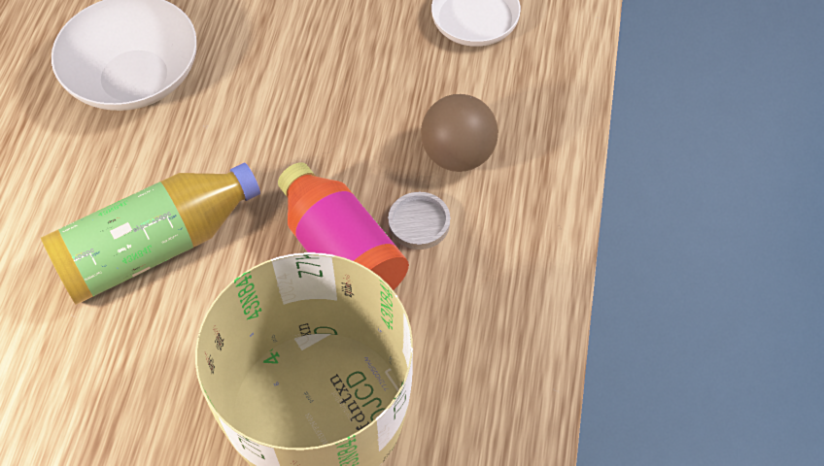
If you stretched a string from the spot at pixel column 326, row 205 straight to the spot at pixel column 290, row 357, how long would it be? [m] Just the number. 0.124
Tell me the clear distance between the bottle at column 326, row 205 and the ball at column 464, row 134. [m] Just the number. 0.076
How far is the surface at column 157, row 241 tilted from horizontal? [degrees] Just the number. 60
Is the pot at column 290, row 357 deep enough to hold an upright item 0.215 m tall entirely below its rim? No
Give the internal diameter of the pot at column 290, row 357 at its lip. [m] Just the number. 0.146
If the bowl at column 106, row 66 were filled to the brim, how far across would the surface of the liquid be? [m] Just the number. 0.127
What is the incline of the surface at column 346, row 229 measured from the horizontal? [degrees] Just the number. 3
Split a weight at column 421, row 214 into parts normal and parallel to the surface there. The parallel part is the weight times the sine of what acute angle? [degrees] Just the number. 0
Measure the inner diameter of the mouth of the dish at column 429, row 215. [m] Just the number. 0.045
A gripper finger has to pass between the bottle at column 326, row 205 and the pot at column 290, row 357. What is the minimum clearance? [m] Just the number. 0.011
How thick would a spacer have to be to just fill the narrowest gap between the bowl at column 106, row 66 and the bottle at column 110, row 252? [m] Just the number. 0.087
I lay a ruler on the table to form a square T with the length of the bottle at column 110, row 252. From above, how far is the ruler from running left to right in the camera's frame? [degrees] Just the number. 60
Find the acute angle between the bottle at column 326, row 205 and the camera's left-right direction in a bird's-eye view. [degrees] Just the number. 55
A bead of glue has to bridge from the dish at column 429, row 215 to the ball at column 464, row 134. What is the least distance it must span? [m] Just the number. 0.025
